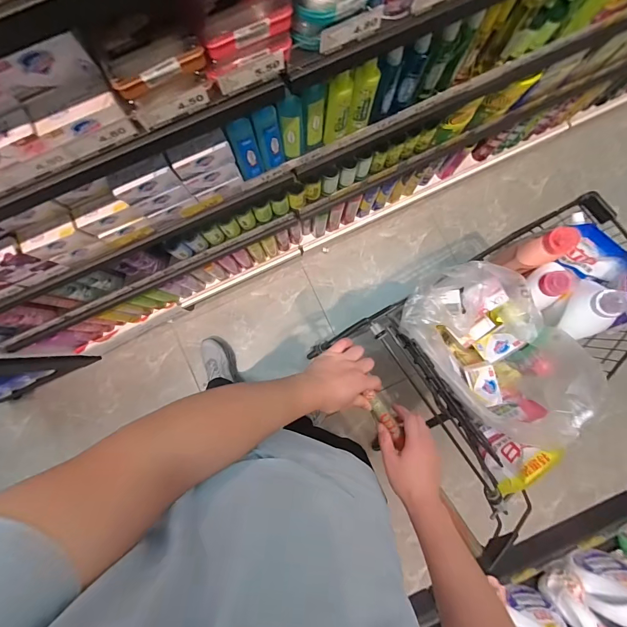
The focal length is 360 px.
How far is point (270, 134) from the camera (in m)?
0.66
